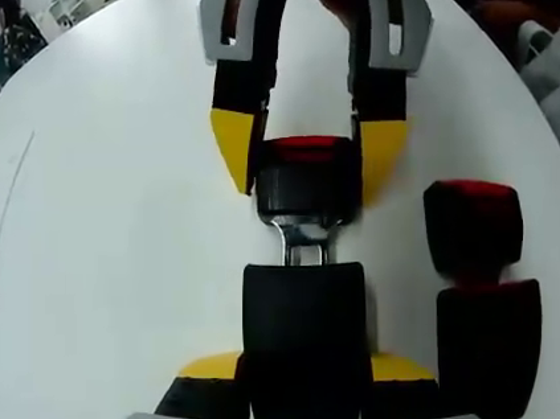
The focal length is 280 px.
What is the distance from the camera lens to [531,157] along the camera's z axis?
0.464ft

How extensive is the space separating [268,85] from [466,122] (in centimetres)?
14.2

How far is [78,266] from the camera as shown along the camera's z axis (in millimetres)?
163

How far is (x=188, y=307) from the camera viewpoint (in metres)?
0.141

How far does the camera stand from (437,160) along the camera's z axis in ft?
0.498

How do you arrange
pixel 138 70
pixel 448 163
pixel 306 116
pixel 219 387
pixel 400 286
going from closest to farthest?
1. pixel 219 387
2. pixel 400 286
3. pixel 448 163
4. pixel 306 116
5. pixel 138 70

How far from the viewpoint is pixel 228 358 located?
0.309 ft

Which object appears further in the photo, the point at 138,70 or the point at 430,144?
the point at 138,70

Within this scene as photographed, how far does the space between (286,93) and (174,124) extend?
8.7 cm

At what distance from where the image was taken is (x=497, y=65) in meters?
0.181

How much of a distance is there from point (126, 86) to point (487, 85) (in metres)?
0.336

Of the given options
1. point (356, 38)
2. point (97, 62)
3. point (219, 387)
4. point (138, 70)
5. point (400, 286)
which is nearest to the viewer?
point (219, 387)

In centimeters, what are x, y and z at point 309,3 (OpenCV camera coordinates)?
(2.7, -23.0, 24.9)

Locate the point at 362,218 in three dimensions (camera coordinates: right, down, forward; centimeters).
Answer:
(4.4, 0.5, 14.5)

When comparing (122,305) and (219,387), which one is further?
(122,305)

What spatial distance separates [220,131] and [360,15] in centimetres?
8.1

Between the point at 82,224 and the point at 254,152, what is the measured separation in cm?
15.0

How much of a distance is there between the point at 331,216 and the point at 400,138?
4.8cm

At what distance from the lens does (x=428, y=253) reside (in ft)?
0.431

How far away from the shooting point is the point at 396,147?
113 millimetres

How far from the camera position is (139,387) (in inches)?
4.93

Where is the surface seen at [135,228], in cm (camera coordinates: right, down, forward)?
(-9.4, 1.1, 16.6)

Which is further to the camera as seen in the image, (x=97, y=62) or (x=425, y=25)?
(x=97, y=62)
